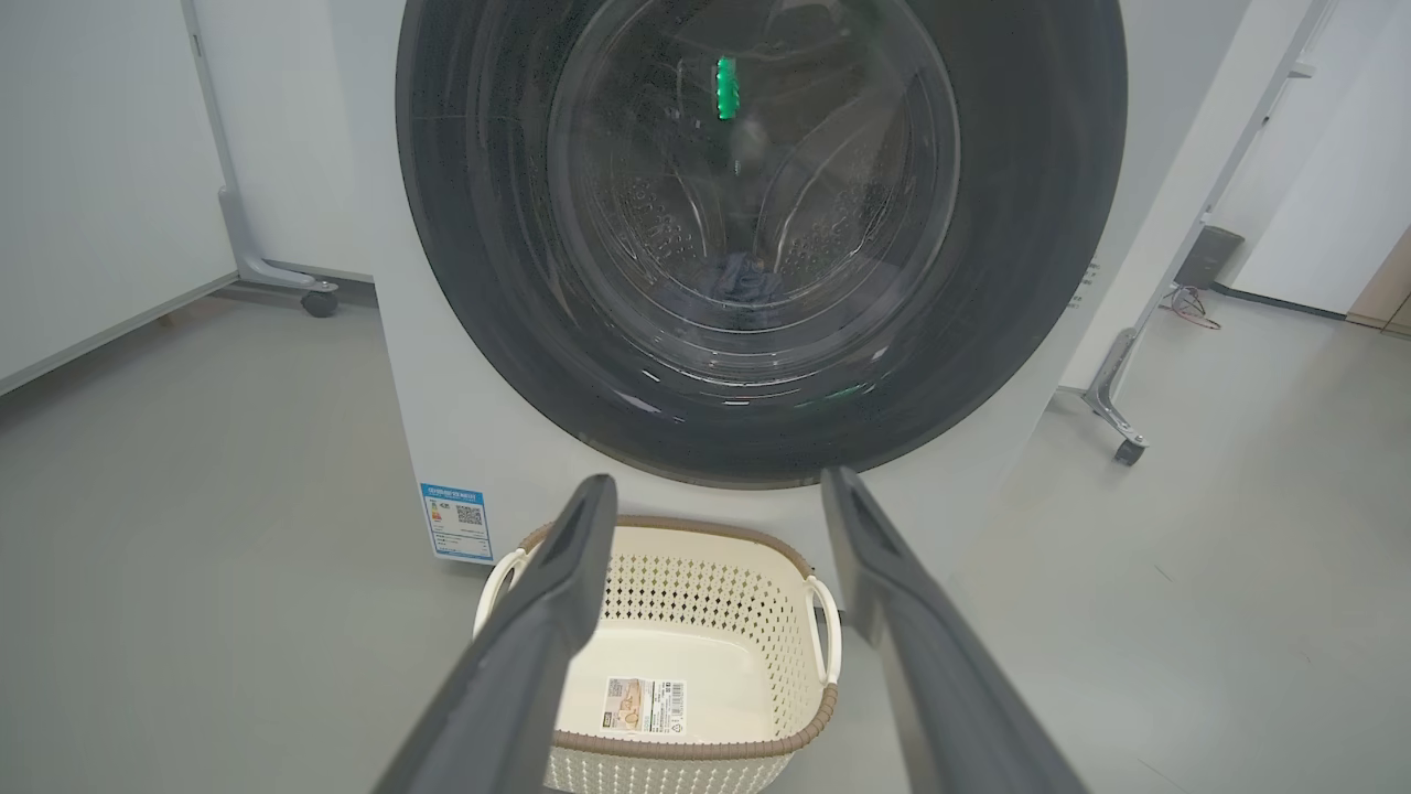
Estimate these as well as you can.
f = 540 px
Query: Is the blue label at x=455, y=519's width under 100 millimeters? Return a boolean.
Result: true
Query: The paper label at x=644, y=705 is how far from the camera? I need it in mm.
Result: About 533 millimeters from the camera.
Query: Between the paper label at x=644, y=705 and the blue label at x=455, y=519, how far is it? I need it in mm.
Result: Around 271 millimeters, point to point.
